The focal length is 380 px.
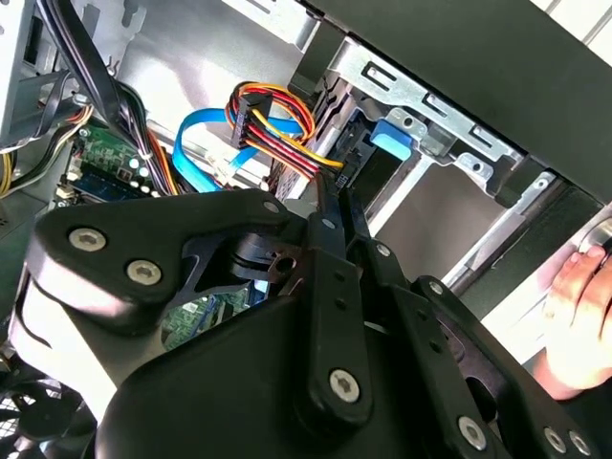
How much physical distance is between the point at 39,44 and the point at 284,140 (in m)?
0.232

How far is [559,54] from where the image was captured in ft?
0.397

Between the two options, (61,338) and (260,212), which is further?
(260,212)

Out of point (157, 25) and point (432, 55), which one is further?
point (157, 25)

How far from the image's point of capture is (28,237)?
1.080 feet

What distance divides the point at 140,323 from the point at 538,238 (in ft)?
0.501

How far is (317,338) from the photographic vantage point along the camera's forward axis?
0.073 metres

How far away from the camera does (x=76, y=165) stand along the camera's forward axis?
0.301 m

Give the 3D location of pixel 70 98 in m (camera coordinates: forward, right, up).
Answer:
(0.250, -0.157, 0.086)

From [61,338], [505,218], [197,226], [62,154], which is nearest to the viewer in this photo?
[61,338]

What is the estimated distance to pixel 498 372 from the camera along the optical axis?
9.8 cm

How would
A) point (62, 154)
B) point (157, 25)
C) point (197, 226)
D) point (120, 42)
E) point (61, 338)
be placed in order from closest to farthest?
1. point (61, 338)
2. point (197, 226)
3. point (120, 42)
4. point (157, 25)
5. point (62, 154)

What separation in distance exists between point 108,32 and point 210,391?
9.17 inches

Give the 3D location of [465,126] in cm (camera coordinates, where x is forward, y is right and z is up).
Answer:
(13.7, 5.8, 3.6)

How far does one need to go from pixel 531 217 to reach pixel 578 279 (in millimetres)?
254

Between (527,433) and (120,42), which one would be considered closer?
(527,433)

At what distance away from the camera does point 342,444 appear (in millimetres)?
65

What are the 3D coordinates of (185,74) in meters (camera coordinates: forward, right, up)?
(0.288, -0.091, 0.116)

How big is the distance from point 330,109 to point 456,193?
95 millimetres

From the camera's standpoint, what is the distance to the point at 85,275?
67 mm

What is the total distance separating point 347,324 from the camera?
81 millimetres

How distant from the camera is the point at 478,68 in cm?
12.3

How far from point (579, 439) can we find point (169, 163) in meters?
0.246
